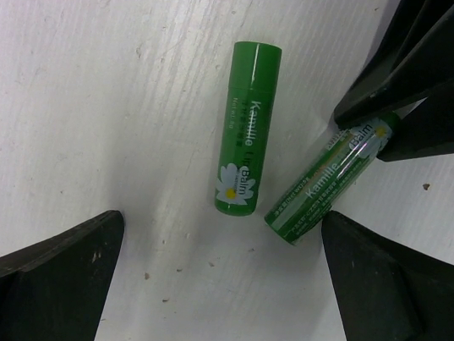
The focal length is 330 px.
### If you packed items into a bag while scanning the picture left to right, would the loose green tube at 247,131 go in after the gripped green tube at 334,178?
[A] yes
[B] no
[B] no

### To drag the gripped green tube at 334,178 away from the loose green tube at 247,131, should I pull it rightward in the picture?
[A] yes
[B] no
[A] yes

